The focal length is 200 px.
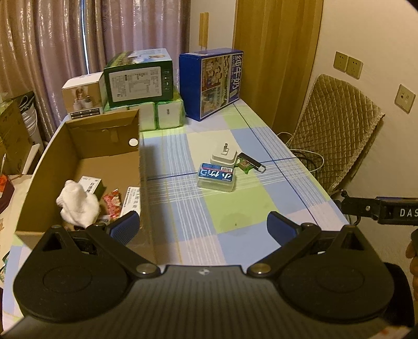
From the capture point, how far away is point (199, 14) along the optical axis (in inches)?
38.58

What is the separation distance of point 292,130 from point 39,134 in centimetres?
198.9

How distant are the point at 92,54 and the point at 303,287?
165.0 centimetres

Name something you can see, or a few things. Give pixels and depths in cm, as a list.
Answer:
- checked tablecloth (235,208): 40.5 cm

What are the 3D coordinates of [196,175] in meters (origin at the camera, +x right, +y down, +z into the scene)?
(-0.020, 0.025, 0.476)

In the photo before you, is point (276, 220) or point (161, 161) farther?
point (161, 161)

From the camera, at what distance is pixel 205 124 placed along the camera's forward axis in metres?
0.655

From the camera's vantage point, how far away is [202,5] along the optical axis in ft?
2.945

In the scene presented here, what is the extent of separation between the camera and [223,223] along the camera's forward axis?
37.6 centimetres

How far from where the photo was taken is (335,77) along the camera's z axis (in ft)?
2.455

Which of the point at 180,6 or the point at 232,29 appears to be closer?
the point at 232,29

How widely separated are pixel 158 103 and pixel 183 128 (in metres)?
0.119

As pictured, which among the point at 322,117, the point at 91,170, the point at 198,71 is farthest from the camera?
the point at 322,117

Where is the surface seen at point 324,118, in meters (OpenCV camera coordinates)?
(0.601, -0.232, 0.820)

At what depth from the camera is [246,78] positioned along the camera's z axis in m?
0.827

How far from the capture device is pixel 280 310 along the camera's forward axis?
0.129 ft

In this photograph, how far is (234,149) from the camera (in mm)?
514

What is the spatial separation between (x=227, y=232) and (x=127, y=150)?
13.73 inches
